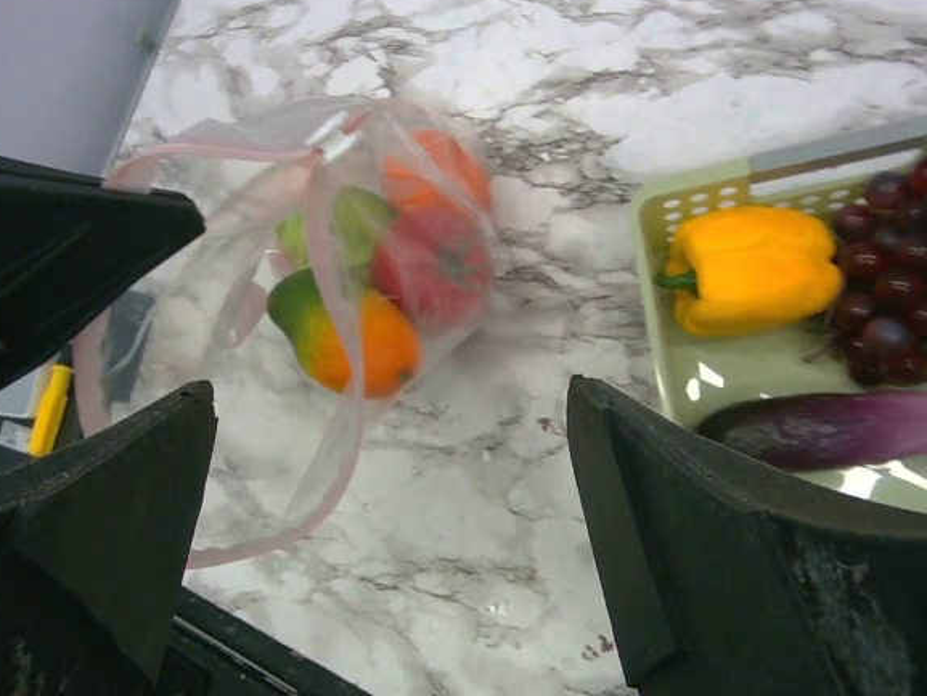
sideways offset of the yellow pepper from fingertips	Right: 18.3 cm.
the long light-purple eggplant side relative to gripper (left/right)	Right.
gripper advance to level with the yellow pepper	15.0 cm.
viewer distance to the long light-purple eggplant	32.3 cm.
